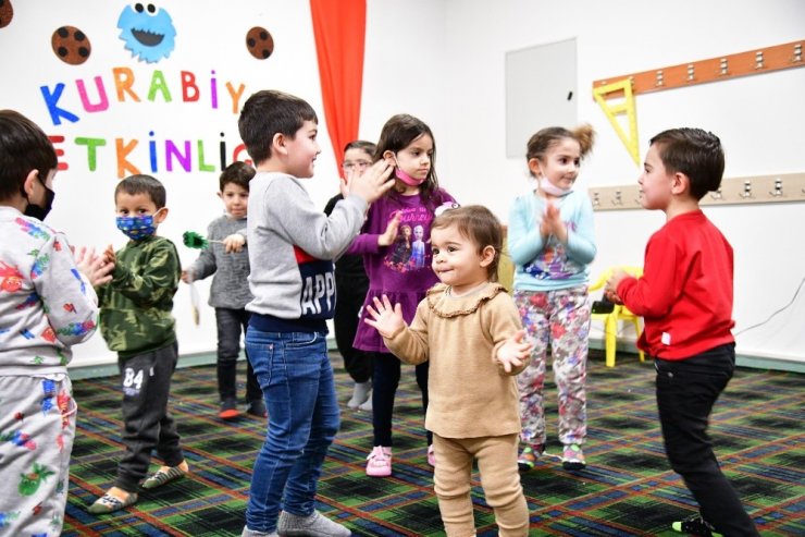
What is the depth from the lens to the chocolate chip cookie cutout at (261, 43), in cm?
565.6
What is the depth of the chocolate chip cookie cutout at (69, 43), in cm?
479.3
